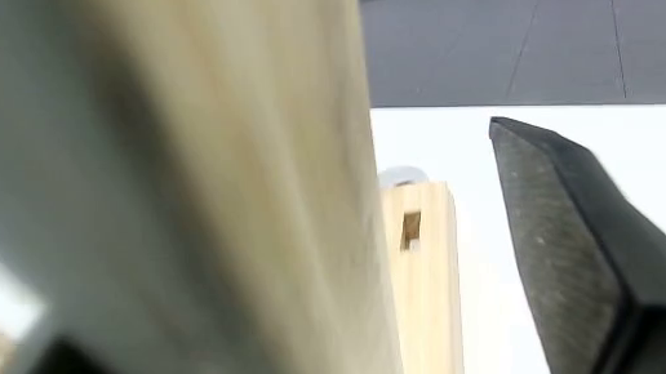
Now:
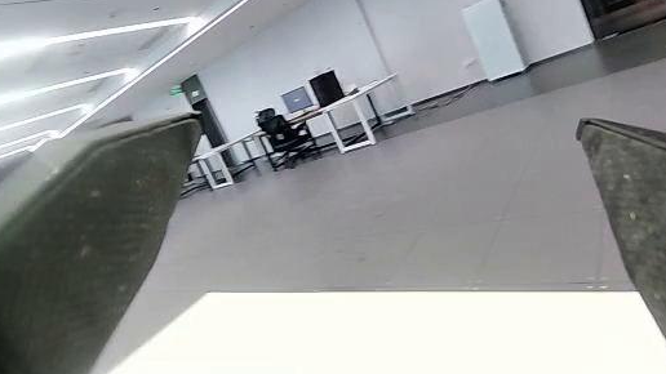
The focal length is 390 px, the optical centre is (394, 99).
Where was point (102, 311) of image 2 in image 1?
on the gripper
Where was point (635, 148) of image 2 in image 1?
on the gripper
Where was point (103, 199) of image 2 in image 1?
on the gripper
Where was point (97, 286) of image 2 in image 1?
on the gripper
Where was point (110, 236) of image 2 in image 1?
on the gripper
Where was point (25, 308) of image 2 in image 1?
on the gripper
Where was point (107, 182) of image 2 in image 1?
on the gripper
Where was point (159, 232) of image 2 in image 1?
on the gripper
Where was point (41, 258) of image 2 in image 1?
on the gripper
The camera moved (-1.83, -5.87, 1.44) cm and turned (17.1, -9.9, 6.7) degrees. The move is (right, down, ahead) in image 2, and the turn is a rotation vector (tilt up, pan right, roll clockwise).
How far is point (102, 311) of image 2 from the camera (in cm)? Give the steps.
Match in image 1: it moves with the camera, so can't triangulate
Depth ≈ 6.0 cm
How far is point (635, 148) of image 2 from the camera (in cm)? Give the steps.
Match in image 1: it moves with the camera, so can't triangulate
Depth ≈ 7.4 cm
